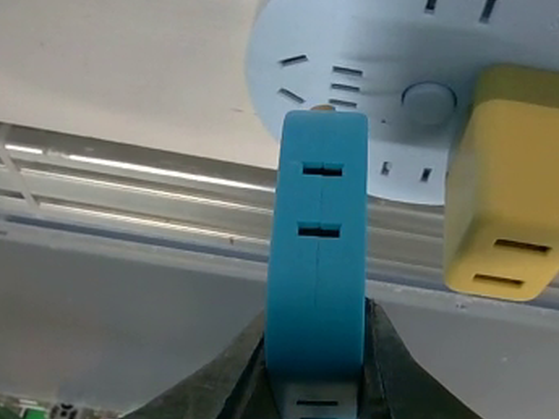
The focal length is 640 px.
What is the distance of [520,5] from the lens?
137mm

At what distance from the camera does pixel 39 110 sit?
10.17 inches

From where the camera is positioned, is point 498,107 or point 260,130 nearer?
point 498,107

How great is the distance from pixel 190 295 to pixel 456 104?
24.9cm

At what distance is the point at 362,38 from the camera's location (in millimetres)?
155

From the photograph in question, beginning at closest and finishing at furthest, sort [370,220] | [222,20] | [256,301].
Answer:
[222,20], [370,220], [256,301]

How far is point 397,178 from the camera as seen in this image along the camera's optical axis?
0.200 metres

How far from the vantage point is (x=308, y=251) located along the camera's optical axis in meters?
0.109

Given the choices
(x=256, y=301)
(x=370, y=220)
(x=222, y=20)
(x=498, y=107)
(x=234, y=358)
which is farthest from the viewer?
(x=256, y=301)

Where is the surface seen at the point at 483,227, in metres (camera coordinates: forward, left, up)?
(0.135, -0.044, -0.004)

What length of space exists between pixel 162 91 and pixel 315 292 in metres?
0.146

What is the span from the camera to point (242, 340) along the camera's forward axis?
114 mm

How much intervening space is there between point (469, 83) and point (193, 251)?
0.198m

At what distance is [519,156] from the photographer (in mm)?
137

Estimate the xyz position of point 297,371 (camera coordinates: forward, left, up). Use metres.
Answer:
(0.098, -0.003, -0.025)

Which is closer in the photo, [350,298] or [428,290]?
[350,298]

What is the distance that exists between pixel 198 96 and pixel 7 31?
65 millimetres

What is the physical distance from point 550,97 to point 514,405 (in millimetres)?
379

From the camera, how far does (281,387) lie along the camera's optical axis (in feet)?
0.302

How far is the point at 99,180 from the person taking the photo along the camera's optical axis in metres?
0.293

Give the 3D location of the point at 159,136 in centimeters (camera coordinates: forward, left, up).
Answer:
(25.6, 4.6, 2.8)

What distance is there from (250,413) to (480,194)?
3.04 inches

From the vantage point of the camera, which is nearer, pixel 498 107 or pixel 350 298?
pixel 350 298
